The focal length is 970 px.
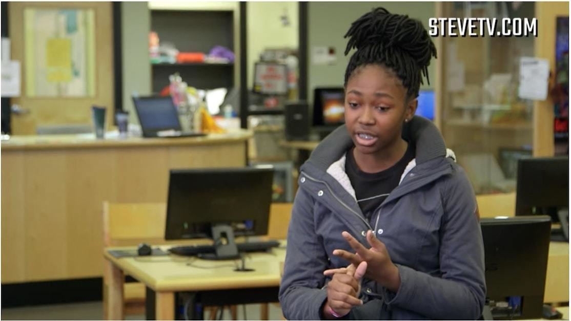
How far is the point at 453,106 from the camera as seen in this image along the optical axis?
5938 mm

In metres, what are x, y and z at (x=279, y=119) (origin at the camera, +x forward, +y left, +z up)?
(9.58, 0.06, 0.41)

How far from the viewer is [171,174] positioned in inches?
153

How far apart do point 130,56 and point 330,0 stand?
207 cm

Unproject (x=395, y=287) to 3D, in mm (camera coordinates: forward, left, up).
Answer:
(1877, -213, -248)

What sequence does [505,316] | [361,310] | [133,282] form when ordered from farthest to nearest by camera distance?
[133,282] > [505,316] > [361,310]

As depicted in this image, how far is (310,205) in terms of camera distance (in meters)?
2.03

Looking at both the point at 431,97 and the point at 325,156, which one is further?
the point at 431,97

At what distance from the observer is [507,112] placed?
5672 millimetres

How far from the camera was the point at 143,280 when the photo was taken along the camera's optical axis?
361cm

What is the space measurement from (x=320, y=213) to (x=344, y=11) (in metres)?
8.01

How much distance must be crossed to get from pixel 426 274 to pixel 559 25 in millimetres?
3531

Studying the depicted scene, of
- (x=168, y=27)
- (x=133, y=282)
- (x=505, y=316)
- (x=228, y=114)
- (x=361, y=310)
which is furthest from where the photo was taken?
(x=168, y=27)

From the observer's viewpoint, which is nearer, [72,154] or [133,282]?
[133,282]

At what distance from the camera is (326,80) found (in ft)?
32.0

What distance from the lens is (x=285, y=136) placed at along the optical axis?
30.9 ft

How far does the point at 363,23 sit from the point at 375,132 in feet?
0.80

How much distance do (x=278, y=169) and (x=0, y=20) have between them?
2.95m

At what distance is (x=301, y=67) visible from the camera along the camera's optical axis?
966cm

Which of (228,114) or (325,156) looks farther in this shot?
(228,114)

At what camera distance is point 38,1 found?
8906 millimetres

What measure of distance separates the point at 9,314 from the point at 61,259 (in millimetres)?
484

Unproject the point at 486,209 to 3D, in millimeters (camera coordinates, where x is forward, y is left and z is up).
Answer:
(4344, -904, -219)
